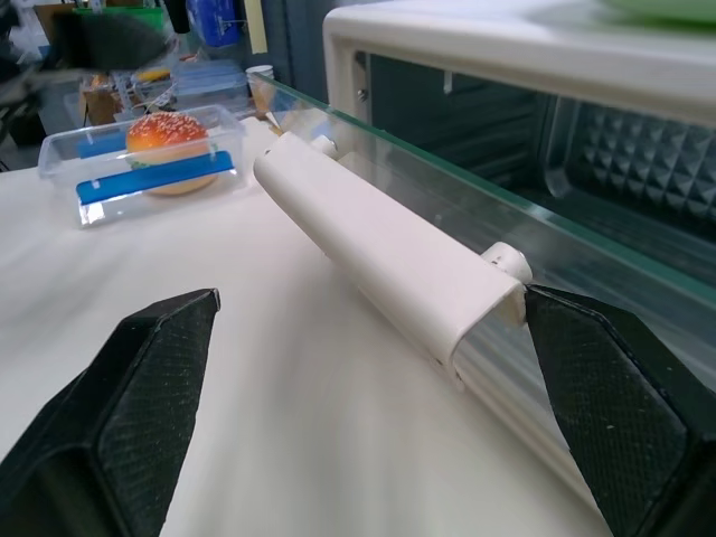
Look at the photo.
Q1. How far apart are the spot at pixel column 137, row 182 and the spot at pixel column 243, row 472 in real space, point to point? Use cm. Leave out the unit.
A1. 32

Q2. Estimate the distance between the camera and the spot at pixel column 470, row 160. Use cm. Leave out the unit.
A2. 32

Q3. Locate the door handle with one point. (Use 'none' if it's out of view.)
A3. column 380, row 252

